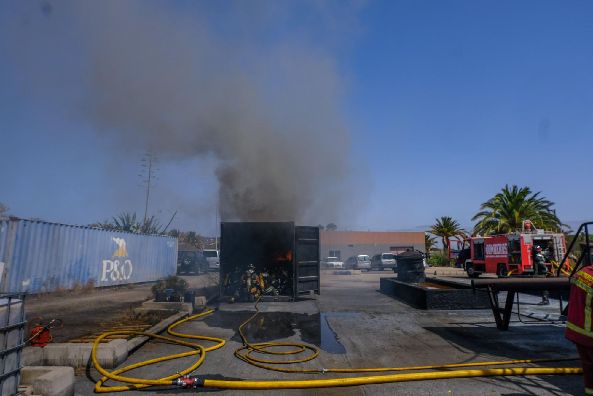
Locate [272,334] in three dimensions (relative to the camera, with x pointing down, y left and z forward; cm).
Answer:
(246, 44, 627)

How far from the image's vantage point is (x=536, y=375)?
4.18 meters

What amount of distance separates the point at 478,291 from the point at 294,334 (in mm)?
4880

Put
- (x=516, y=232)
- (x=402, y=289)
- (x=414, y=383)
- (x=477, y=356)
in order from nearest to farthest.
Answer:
(x=414, y=383), (x=477, y=356), (x=402, y=289), (x=516, y=232)

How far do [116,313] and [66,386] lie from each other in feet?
16.8

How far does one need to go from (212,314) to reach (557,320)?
7404 millimetres

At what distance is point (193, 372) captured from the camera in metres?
4.40

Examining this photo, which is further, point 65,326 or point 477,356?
point 65,326

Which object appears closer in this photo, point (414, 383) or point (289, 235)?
point (414, 383)

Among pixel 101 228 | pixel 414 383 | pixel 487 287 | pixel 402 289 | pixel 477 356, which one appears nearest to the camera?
pixel 414 383

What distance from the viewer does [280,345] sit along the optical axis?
18.2ft

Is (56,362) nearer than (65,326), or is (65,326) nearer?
(56,362)

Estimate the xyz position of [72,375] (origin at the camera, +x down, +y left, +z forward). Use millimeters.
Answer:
(1931, 2434, 3795)

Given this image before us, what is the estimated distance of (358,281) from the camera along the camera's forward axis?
18.1 metres

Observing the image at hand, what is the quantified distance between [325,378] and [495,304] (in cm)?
413

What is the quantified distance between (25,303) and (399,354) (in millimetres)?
10517

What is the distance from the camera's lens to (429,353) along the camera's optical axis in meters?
5.10

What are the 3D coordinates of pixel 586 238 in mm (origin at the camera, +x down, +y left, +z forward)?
(618, -4437, 5336)

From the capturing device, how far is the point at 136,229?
82.5 feet

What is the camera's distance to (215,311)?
28.8ft

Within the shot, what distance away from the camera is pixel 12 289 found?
1010 centimetres

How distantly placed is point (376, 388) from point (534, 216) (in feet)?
79.6

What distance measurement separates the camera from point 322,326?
6.92 metres
